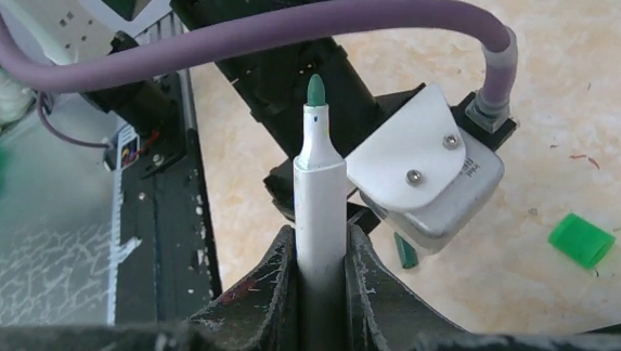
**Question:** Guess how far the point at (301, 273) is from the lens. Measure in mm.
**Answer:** 115mm

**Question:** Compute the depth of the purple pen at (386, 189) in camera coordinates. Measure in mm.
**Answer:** no purple pen in view

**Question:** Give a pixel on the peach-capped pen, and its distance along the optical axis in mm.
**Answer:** peach-capped pen not found

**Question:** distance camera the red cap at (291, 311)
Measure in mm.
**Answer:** not found

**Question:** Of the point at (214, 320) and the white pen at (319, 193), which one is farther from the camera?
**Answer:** the white pen at (319, 193)

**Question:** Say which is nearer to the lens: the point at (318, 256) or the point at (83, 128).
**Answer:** the point at (318, 256)

